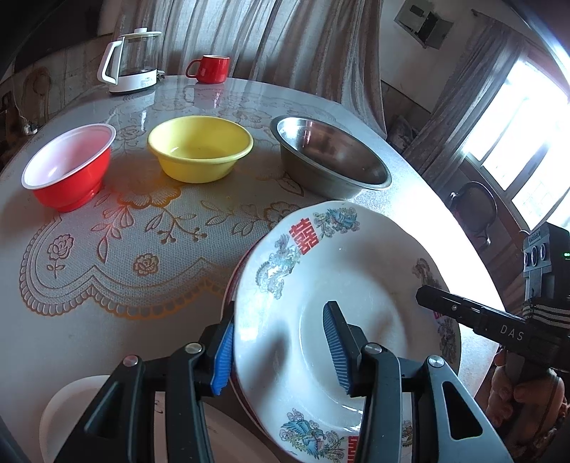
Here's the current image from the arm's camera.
Q1. In this picture, how far from the camera is the red mug near (x=210, y=67)?
A. 428 millimeters
B. 270 millimeters
A1. A.

Q2. I need to know: is pixel (x=104, y=182) over 100 millimeters from the camera?
A. No
B. Yes
A2. B.

Q3. How far back from the lens is pixel (x=392, y=258)?
A. 91 millimeters
B. 189 millimeters
A3. B.

Q4. does pixel (x=240, y=161) sit further than 150 millimeters away from the lens
A. No
B. Yes
A4. B.

Q5. Which is nearer to the camera, would you say: pixel (x=259, y=237) or pixel (x=443, y=141)?
A. pixel (x=443, y=141)
B. pixel (x=259, y=237)
A5. B.

Q6. depth of pixel (x=377, y=364)
A. 256 millimeters
B. 510 millimeters
C. 129 millimeters
D. 65 millimeters
A6. D.

Q7. Straight-line distance, pixel (x=240, y=161) to the red mug near (x=210, y=67)?
A. 1554 millimeters
B. 682 millimeters
C. 452 millimeters
D. 1029 millimeters
A7. C.

